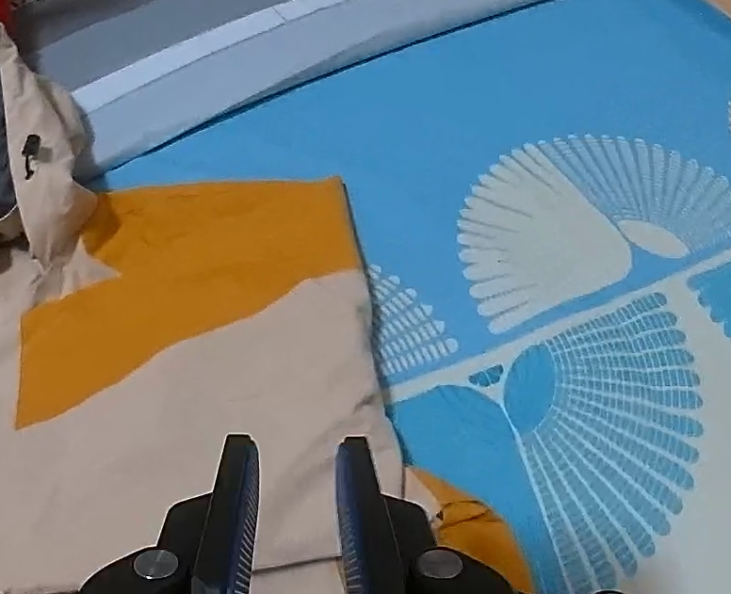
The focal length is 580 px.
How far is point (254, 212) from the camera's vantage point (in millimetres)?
418

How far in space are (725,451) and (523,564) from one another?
0.145m

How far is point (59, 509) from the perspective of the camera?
0.294m

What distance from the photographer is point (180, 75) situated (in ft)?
1.815

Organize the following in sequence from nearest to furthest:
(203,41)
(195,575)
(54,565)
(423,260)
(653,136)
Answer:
(195,575)
(54,565)
(423,260)
(653,136)
(203,41)

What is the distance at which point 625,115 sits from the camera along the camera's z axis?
0.473m

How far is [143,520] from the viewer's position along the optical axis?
0.290 m

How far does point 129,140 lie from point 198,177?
9.3cm

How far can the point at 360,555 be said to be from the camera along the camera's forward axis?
83mm

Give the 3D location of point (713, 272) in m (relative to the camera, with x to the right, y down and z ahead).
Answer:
(0.254, -0.018, 0.367)

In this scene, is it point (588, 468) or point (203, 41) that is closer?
point (588, 468)

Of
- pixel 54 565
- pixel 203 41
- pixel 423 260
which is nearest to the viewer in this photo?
pixel 54 565

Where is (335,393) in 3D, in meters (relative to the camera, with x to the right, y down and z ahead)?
(-0.015, 0.050, 0.301)

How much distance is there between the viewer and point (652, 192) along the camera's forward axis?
41.6 centimetres

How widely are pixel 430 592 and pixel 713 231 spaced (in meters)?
0.418

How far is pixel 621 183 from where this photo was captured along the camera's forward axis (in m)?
0.424

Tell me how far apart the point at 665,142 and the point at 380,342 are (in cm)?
31.5

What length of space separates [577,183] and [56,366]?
40.2 centimetres

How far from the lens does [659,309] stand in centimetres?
35.5

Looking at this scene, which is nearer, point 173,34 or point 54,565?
point 54,565

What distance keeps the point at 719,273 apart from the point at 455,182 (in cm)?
21.4

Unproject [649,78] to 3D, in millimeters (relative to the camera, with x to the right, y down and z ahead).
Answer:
(290, -215, 504)

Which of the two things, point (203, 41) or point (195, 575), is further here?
point (203, 41)
